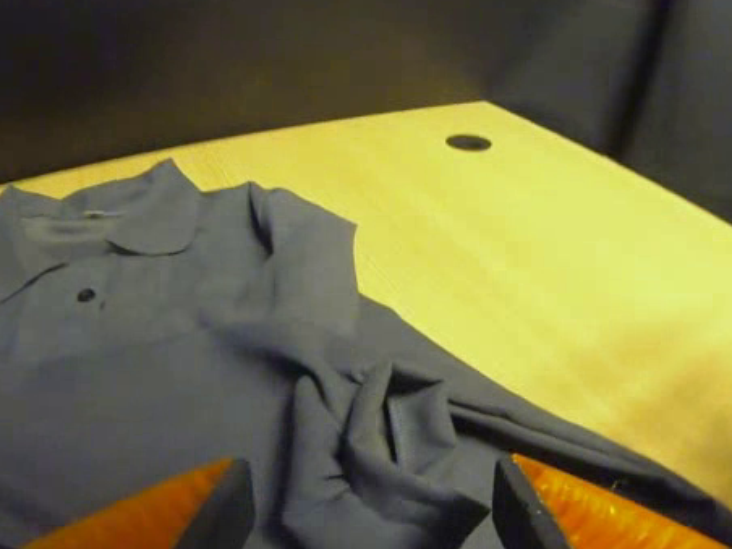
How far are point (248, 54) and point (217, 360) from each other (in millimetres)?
382

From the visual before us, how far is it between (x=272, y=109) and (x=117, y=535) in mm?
546

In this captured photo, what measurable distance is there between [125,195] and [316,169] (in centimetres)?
18.7

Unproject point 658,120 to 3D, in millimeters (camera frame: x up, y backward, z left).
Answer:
(232, -598, -400)

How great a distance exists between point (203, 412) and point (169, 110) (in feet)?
1.298

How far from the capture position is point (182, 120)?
0.517 metres

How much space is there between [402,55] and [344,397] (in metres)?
0.496

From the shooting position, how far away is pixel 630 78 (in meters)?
0.644

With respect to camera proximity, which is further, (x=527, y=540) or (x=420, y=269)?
(x=420, y=269)

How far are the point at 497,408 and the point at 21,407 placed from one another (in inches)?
10.16

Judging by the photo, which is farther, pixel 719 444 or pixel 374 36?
pixel 374 36

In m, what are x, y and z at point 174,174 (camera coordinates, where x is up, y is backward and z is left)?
(0.107, -0.462, 0.184)

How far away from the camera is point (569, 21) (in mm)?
603

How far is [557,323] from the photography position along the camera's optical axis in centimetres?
31.9

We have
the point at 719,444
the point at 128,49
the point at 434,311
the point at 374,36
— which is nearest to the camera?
the point at 719,444

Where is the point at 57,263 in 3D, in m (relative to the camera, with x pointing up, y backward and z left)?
(0.006, -0.359, 0.244)

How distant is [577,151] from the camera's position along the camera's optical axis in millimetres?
560

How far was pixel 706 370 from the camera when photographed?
0.284 metres

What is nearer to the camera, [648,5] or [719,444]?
[719,444]

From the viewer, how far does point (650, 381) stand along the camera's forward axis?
10.94 inches

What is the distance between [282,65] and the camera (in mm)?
516

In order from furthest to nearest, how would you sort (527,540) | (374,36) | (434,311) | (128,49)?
1. (374,36)
2. (128,49)
3. (434,311)
4. (527,540)

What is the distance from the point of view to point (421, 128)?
593 mm
